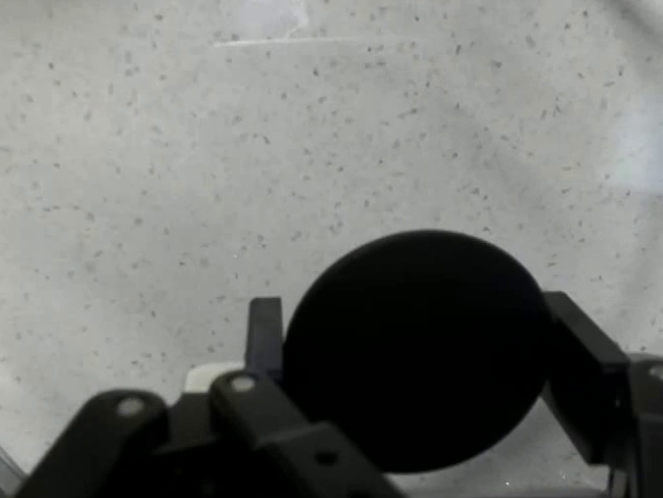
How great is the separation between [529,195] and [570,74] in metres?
0.047

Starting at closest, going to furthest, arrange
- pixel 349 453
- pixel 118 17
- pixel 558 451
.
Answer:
pixel 349 453 < pixel 118 17 < pixel 558 451

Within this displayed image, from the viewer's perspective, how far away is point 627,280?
0.302 metres

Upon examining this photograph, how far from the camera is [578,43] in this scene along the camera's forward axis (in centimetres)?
26.7

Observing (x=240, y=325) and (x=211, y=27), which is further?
(x=240, y=325)

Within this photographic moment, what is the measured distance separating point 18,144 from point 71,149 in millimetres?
21

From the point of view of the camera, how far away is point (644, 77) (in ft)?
0.894

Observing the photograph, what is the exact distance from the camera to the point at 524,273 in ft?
0.492

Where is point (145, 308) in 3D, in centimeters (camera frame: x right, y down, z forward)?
(-7.9, 2.5, 29.7)

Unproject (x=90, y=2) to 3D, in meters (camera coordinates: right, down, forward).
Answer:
(-0.087, -0.088, 0.252)

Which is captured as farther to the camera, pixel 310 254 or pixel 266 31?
pixel 310 254

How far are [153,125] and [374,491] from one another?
0.211 meters

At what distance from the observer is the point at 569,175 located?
0.285 m

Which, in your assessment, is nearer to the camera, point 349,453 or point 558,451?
point 349,453

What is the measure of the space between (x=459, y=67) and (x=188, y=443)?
0.645ft

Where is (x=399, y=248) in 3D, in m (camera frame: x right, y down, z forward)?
(0.013, 0.000, 0.146)

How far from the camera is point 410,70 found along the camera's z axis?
267 mm

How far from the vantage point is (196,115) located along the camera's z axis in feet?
0.881

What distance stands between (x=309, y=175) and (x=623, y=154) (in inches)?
4.72

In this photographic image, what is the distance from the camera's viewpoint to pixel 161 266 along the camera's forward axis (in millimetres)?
290

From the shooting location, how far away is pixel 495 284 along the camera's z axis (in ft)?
0.490

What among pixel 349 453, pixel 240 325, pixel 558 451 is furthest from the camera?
pixel 558 451

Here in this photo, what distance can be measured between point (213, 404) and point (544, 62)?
0.202 metres
